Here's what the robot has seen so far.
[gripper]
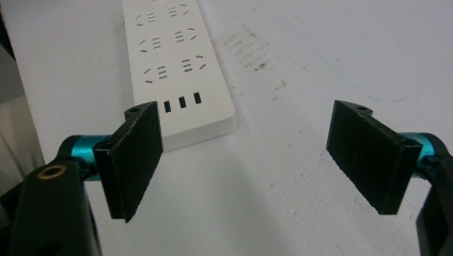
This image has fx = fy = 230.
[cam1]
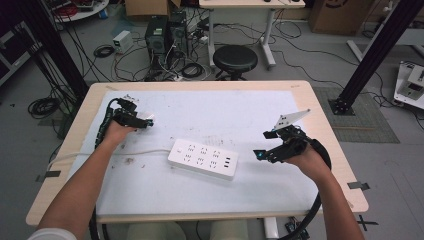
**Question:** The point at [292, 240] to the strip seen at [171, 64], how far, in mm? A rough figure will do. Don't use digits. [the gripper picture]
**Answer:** one hundred eighty-nine millimetres

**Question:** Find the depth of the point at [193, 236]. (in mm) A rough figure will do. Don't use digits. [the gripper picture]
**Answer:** one hundred eighty-five millimetres

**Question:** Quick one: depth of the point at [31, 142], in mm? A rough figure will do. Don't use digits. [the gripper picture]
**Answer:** three hundred fifty millimetres

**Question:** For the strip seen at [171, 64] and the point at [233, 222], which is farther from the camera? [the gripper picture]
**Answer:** the strip seen at [171, 64]

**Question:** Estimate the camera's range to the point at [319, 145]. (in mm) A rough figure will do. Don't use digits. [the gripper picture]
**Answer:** two hundred eleven millimetres

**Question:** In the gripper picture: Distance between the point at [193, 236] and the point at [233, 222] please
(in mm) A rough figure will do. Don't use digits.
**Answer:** thirty-three millimetres

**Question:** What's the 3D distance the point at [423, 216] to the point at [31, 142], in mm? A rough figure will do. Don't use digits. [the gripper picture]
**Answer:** four hundred fifty-two millimetres

